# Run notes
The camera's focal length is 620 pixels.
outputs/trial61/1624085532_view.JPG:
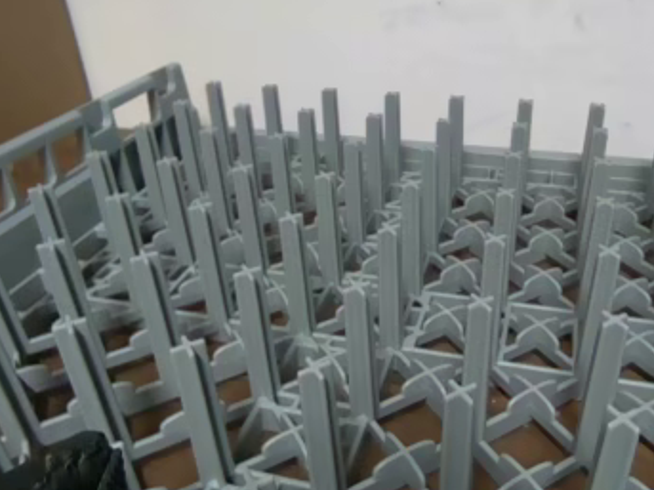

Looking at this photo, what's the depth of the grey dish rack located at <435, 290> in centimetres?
approx. 39.2 centimetres
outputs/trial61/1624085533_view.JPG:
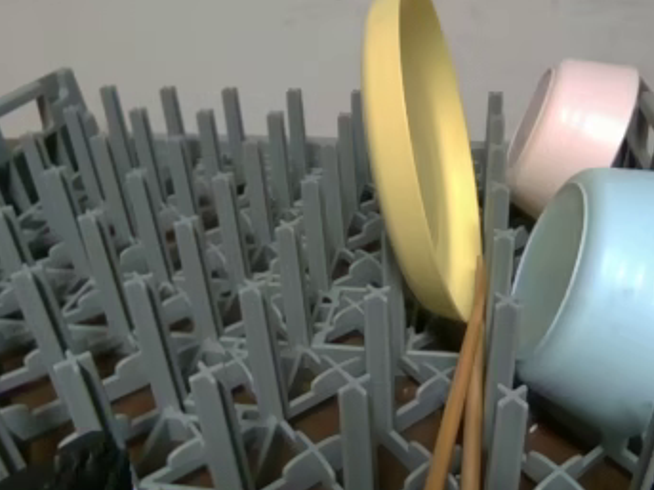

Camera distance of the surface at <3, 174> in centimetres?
approx. 49.3 centimetres
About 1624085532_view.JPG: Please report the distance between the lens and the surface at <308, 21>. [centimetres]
approx. 59.9 centimetres
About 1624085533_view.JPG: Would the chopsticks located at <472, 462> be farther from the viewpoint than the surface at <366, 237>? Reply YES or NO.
NO
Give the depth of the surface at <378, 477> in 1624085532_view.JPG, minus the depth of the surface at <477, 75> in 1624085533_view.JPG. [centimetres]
-29.8 centimetres
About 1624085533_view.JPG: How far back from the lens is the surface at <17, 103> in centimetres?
approx. 51.0 centimetres
